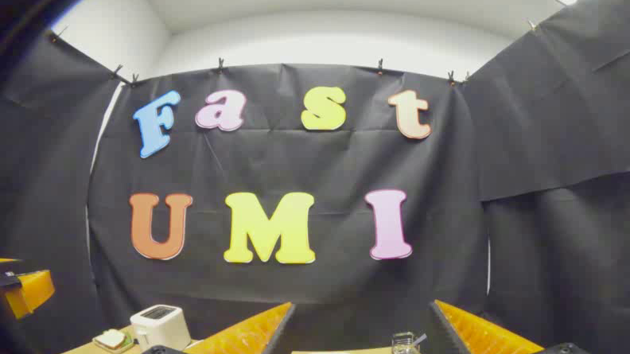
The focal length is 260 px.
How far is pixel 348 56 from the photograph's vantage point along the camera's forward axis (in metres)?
1.38

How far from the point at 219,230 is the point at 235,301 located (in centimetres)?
33.4

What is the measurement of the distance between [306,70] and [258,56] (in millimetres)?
327

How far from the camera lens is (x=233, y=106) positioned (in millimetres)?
1153

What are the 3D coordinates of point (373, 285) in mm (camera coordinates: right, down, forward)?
(216, 475, 883)

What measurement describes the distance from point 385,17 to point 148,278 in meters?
2.43

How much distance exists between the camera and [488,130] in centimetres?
94.6

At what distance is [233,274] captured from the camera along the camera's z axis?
0.92 m

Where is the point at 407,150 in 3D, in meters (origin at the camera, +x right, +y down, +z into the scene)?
(0.407, -0.141, 1.084)

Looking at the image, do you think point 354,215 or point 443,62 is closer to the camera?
point 354,215

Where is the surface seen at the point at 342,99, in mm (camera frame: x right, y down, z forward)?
(122, -435, 1207)

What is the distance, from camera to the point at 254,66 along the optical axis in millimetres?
1250

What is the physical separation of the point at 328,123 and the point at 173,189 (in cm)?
76.8

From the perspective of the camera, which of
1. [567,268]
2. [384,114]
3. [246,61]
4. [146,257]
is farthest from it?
[246,61]

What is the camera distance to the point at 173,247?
0.91 metres

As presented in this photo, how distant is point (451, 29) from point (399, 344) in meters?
2.56

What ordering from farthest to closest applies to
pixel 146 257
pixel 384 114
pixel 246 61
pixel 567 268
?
pixel 246 61 > pixel 384 114 > pixel 146 257 > pixel 567 268

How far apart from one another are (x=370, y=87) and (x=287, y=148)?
0.58 meters

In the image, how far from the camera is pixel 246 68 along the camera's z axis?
1240mm

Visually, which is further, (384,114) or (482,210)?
(384,114)

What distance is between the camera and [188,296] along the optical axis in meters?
0.85

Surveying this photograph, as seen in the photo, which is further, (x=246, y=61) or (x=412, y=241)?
(x=246, y=61)

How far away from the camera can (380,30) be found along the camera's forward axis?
154.4 cm
